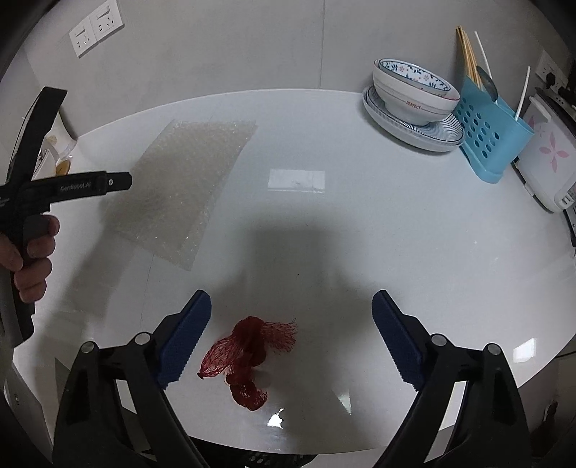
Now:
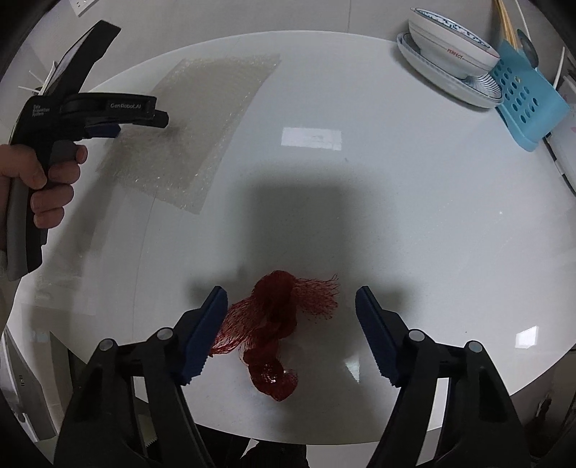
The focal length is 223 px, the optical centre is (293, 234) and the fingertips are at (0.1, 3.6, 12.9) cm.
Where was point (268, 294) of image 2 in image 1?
[243, 333]
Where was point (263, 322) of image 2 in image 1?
[241, 353]
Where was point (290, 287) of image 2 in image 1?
[259, 328]
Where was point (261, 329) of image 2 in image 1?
[239, 359]
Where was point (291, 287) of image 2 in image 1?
[260, 328]
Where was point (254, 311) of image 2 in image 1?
[234, 346]
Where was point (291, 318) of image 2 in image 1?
[260, 350]
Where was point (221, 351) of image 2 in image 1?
[210, 375]
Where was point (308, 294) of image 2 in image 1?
[273, 333]
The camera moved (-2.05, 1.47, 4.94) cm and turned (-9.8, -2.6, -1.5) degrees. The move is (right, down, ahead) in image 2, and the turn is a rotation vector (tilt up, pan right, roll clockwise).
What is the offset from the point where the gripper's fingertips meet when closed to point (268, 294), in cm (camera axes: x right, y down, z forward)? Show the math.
In image 1: (243, 333)
Lens distortion: too large to triangulate
Estimated depth ≈ 13.3 cm
Right of the camera = (x - centre x) × depth / focal length = (268 - 293) × 13.3 / 223 = -1.5 cm
Down from the camera = (y - centre y) × depth / focal length = (294 - 234) × 13.3 / 223 = 3.6 cm
From the fingertips = (right, down, depth) - fingertips = (-1.5, 3.6, 13.3) - (0.1, 3.6, 12.9) = (-1.6, 0.0, 0.4) cm
Between the fingers? yes
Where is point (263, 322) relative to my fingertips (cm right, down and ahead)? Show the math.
In image 1: (241, 353)
Lens distortion: too large to triangulate
Estimated depth ≈ 12.9 cm
Right of the camera ≈ -1.8 cm
Down from the camera ≈ 5.4 cm
From the fingertips = (right, down, depth) - fingertips = (-1.8, 5.4, 12.9) - (0.1, 3.6, 12.9) = (-1.9, 1.8, 0.0) cm
Between the fingers? maybe
